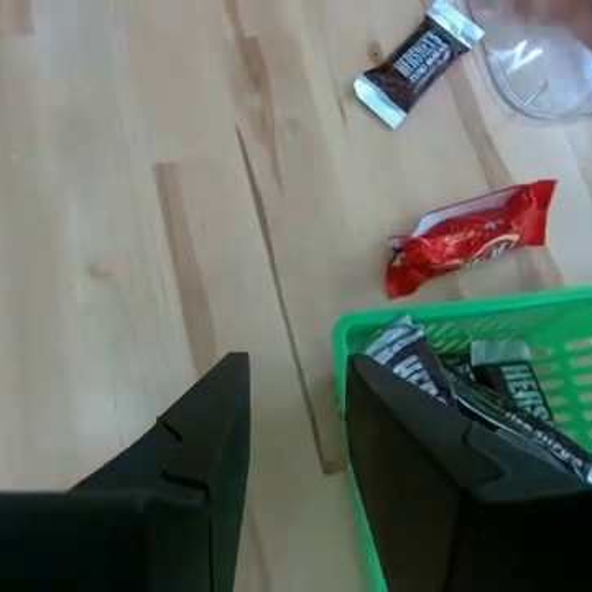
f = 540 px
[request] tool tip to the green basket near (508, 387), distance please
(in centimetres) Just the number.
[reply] 14.6
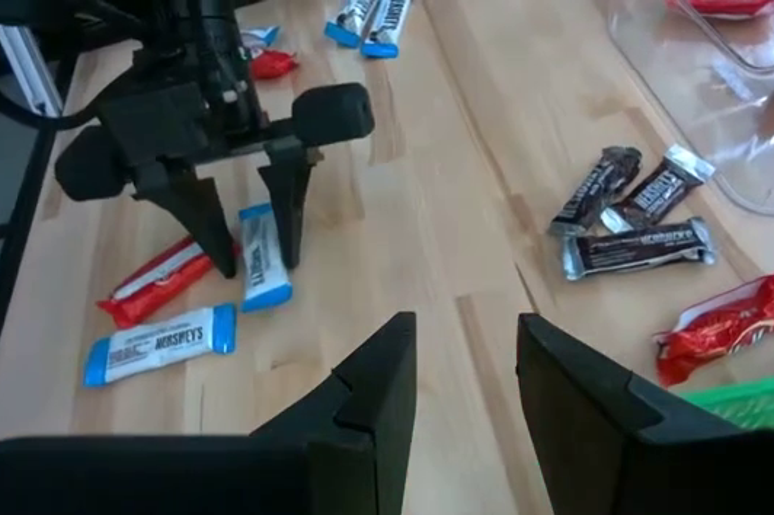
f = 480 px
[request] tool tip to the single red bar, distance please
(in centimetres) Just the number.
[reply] 19.9
